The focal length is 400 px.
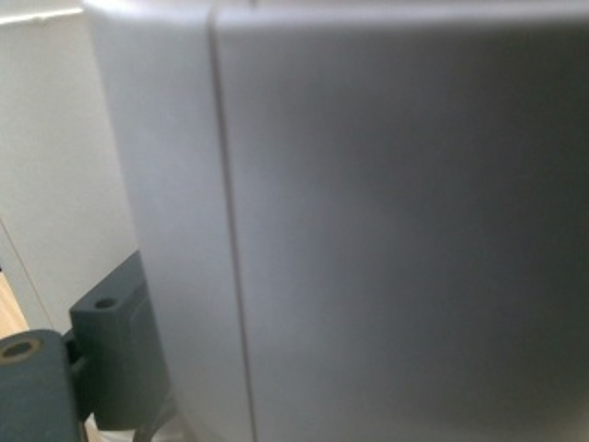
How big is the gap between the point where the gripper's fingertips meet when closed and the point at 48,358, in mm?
75

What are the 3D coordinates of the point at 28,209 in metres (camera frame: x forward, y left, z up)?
(0.111, 0.069, 0.003)

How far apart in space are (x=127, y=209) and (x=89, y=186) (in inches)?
0.44

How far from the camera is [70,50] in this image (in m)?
0.098

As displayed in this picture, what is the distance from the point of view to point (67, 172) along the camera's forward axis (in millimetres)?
109

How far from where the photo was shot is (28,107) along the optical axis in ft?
0.329

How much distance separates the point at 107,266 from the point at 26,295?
0.029 m

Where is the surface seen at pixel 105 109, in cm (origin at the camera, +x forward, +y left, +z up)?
(10.6, 4.8, 2.8)

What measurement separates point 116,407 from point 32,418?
0.021 metres

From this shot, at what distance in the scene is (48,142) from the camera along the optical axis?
105 mm

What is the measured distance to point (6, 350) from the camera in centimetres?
6.6

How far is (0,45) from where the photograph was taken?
0.093 metres

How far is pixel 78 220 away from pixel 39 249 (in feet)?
0.047

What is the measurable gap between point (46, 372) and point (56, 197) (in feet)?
0.207

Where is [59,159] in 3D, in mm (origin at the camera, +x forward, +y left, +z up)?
(107, 59, 16)

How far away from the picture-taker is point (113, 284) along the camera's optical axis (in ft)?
0.252

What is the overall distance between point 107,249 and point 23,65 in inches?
1.95

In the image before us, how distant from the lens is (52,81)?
9.9 centimetres

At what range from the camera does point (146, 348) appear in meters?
0.072
